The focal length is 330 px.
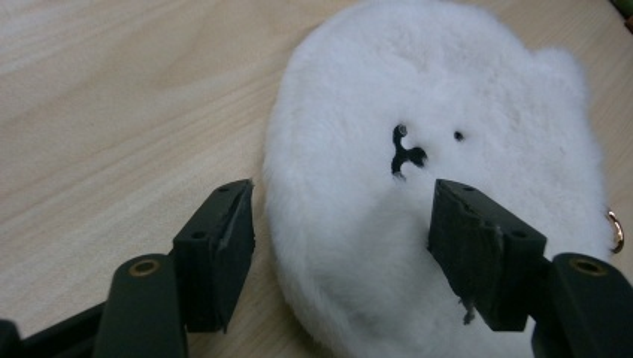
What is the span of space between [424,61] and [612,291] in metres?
0.10

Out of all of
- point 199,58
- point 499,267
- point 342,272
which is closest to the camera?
point 499,267

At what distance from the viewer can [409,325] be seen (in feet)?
0.29

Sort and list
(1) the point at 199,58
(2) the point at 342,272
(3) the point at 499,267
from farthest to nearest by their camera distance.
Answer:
(1) the point at 199,58 → (2) the point at 342,272 → (3) the point at 499,267

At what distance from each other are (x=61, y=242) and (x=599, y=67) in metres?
0.30

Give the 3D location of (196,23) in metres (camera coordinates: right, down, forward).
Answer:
(-0.051, -0.067, 0.138)

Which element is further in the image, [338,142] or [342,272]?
[338,142]

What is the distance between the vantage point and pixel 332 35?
11.9 centimetres

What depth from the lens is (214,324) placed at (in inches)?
2.70

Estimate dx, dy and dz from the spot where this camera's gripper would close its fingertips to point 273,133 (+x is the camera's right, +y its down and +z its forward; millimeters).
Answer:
(-25, -24, 2)

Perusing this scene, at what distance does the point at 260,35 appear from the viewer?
0.14 metres

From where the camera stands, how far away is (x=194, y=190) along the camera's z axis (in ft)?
0.37

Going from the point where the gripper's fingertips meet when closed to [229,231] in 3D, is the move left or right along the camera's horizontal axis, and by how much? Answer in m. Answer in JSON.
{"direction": "left", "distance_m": 0.030}

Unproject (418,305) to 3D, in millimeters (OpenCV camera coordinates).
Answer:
(27, 34, 86)

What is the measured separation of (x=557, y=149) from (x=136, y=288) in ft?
0.51

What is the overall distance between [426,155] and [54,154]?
12.4 cm

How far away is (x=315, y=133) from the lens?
11.5 cm

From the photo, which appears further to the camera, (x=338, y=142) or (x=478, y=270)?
(x=338, y=142)

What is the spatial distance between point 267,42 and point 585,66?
0.670 ft

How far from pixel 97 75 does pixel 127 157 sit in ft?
0.12

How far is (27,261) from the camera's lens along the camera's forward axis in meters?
0.09

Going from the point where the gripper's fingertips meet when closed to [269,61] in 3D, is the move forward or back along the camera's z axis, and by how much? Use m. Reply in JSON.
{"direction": "forward", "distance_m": 0.028}

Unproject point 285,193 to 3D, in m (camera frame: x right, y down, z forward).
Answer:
(-0.010, 0.005, 0.106)

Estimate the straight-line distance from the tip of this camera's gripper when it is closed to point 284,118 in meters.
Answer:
0.04

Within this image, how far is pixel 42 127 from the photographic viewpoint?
0.352ft

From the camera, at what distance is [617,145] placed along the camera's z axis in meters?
0.19

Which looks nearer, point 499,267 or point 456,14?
point 499,267
